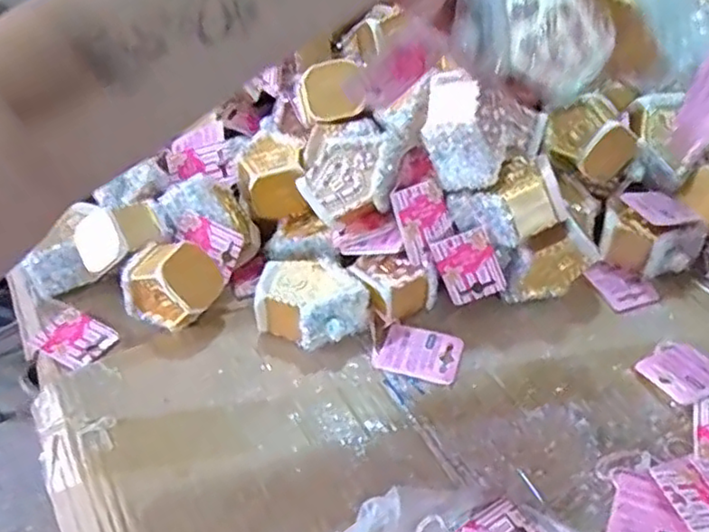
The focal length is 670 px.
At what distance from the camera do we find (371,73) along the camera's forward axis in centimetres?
38.2

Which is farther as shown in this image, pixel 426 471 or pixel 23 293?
pixel 23 293

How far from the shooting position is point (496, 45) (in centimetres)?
36.2

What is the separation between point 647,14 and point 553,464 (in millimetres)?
286

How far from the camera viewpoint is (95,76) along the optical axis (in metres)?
0.296

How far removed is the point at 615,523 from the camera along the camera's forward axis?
1.358 feet

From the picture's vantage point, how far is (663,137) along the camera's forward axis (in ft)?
1.969

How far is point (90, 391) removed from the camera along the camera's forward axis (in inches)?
19.88

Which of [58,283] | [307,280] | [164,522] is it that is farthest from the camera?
[58,283]

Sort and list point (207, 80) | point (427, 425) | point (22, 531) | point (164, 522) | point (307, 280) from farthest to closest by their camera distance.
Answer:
point (22, 531)
point (307, 280)
point (427, 425)
point (164, 522)
point (207, 80)

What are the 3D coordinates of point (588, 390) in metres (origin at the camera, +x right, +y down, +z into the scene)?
(0.174, 0.092, 0.497)

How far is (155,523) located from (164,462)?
0.136 feet

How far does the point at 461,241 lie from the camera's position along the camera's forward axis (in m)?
0.527

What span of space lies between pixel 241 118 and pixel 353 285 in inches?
11.82

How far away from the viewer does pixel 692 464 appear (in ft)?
1.443

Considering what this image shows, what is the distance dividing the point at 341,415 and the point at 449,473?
0.086 meters

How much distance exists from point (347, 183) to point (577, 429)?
0.248m

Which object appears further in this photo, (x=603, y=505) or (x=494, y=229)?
(x=494, y=229)

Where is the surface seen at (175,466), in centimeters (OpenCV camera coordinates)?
(-12.1, 13.6, 45.4)

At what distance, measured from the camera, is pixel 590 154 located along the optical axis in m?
0.574

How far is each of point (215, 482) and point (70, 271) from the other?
0.814 feet

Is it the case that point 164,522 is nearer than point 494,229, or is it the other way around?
point 164,522

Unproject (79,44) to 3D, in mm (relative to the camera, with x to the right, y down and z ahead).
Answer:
(-118, -94, 286)
